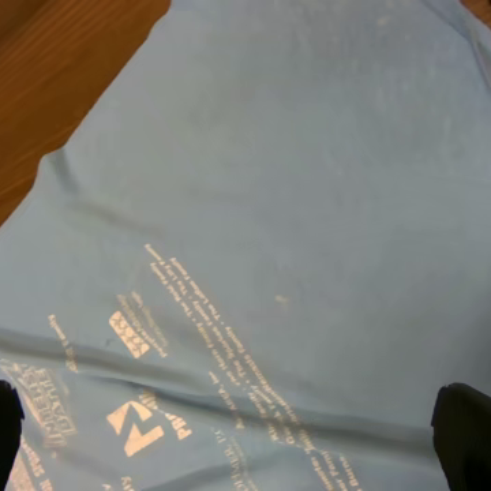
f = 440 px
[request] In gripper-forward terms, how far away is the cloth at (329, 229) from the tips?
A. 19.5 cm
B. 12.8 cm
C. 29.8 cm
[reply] A
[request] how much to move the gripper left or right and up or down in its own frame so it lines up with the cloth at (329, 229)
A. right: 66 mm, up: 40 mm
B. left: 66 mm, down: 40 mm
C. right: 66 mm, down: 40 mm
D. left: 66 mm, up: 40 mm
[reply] C
